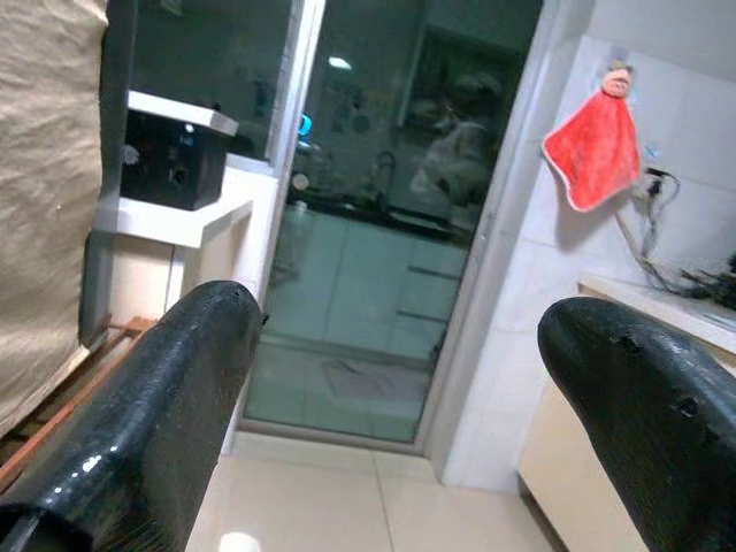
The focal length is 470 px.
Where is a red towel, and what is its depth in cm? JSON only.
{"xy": [593, 137], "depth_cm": 103.6}
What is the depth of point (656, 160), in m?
1.080
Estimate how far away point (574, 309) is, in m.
0.090
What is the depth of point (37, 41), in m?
0.330
